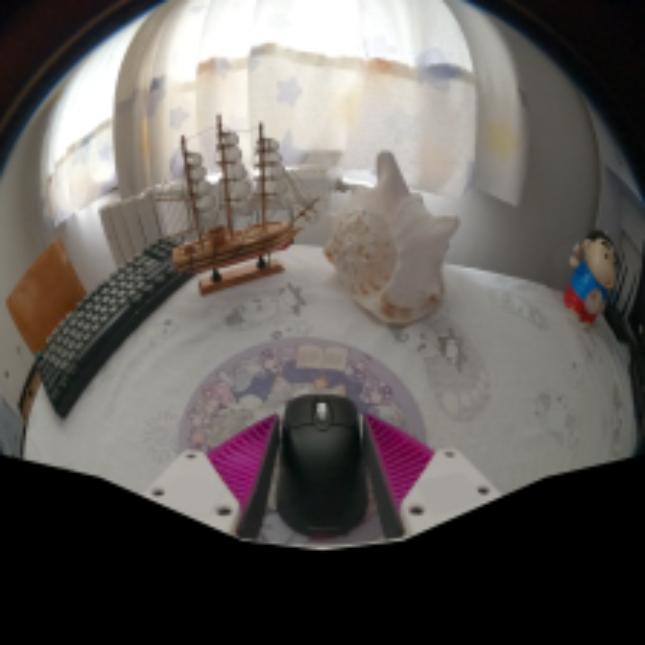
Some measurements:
Estimate depth: the surface at [441, 364]. [m]
Answer: 0.263 m
Estimate the distance from the camera to the model sailing ship. [m]
Answer: 0.286 m
If you measured from the camera, would the round patterned mouse mat located at [289, 375] or the surface at [375, 332] be closer?
Answer: the round patterned mouse mat located at [289, 375]
Tell me how far it is between the large seashell located at [387, 240] and the surface at [274, 390]. [m]
Answer: 0.205 m
Along the viewing direction, how far away is the white table located at [519, 361]? [m]
Answer: 0.262 m
